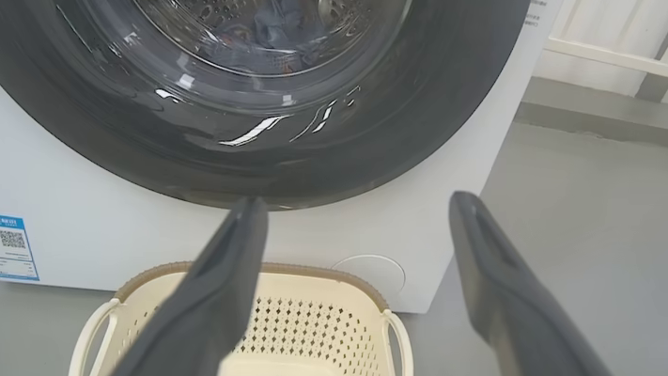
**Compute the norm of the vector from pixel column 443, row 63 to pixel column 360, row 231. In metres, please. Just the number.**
0.242

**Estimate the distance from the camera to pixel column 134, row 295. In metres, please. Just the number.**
0.482

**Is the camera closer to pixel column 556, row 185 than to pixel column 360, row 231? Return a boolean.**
False

